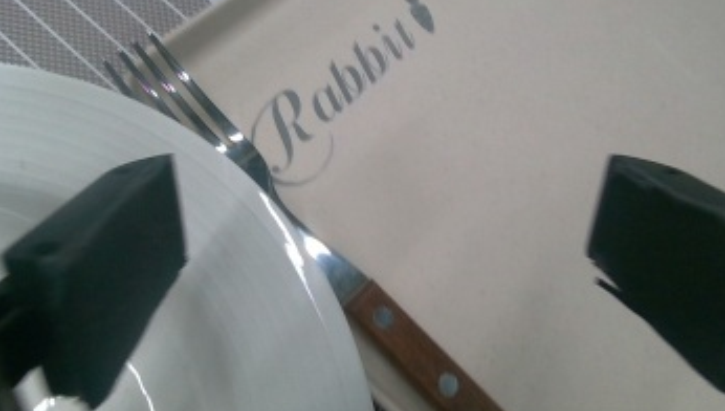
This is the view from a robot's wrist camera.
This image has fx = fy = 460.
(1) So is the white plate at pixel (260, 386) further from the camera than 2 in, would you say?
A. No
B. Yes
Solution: B.
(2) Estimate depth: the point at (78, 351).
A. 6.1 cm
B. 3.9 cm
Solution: A.
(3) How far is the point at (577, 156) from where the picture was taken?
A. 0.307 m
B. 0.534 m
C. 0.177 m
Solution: C.
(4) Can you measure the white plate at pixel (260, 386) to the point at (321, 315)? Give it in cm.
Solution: 2.3 cm.
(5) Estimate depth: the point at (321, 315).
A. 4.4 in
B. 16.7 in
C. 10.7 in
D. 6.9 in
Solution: A.
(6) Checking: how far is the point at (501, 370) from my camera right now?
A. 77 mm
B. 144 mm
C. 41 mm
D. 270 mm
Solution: B.
